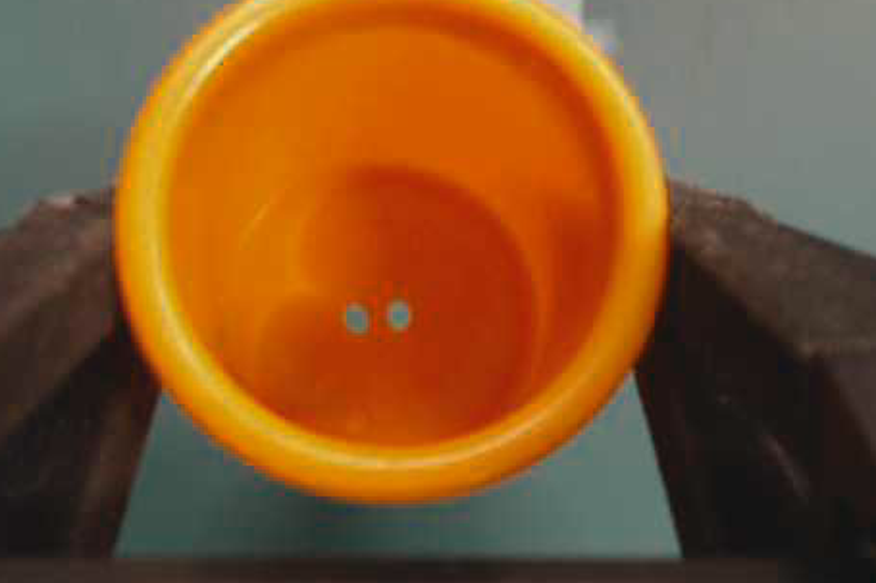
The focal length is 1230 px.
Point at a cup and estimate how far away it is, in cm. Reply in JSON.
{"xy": [391, 228], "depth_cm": 15.8}
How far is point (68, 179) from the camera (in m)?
0.22
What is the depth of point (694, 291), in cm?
11.5
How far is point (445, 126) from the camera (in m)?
0.15
